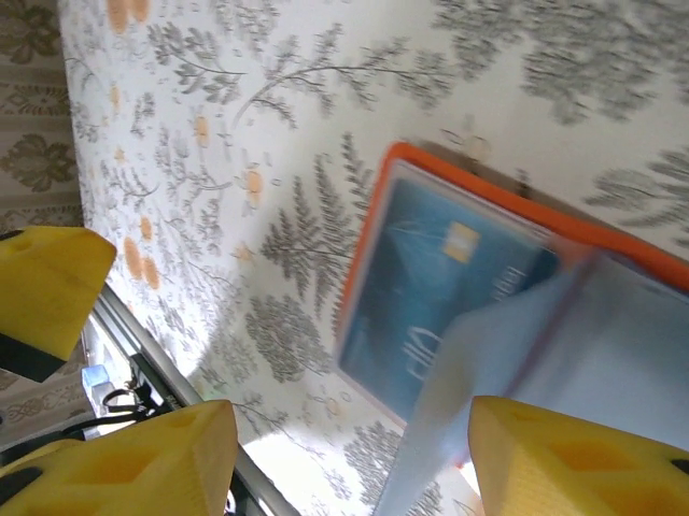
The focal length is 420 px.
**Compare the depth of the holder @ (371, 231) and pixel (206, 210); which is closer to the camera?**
That would be the holder @ (371, 231).

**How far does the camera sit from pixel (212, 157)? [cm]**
Depth: 24.4 centimeters.

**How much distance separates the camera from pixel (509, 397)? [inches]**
4.9 inches, roughly.

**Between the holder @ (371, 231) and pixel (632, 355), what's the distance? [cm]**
Straight line: 8.2 centimeters.

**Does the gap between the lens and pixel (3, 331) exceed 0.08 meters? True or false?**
True

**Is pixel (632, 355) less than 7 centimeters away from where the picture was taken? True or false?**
False

